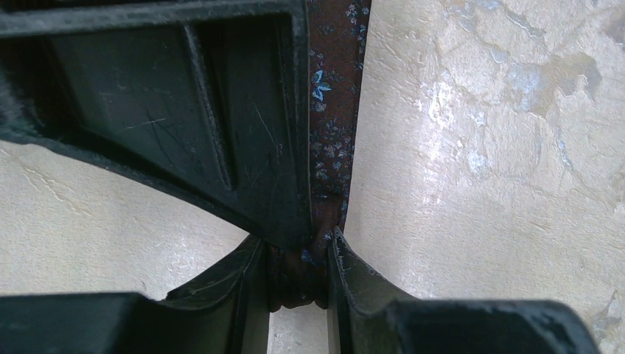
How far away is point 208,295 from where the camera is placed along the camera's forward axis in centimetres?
7.0

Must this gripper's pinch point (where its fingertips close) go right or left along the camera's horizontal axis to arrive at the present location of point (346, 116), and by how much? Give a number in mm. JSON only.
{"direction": "right", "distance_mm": 21}

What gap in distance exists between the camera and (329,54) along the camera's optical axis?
13.2cm

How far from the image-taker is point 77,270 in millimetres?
159

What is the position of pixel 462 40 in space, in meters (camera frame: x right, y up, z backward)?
(0.072, 0.068, -0.156)

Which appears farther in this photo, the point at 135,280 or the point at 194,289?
the point at 135,280

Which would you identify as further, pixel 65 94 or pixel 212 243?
pixel 212 243

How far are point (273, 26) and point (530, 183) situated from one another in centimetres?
15.0

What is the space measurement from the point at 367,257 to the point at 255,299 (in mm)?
81

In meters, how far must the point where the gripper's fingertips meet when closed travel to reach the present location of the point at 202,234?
0.051

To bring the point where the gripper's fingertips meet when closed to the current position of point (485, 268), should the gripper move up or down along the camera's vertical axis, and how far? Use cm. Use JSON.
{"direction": "down", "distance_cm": 2.1}

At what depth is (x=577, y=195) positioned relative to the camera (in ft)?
0.515

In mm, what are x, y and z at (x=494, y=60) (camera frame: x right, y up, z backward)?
(89, 58, -156)

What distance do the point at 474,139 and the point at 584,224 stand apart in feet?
0.231

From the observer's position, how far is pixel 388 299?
0.224ft

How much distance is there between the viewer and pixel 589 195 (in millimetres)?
157

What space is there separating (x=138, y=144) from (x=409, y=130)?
0.120 meters

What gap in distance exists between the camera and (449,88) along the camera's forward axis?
157mm

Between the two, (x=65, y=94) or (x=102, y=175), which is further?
(x=102, y=175)

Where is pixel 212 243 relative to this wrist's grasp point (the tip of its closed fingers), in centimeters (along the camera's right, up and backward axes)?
(-4.4, -0.8, -1.0)

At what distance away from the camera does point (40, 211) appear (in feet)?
0.519

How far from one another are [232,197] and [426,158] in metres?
0.102

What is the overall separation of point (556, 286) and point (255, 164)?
164 mm

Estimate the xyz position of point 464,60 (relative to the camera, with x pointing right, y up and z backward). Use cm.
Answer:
(7.3, 5.8, -15.6)

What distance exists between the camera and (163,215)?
0.158 metres
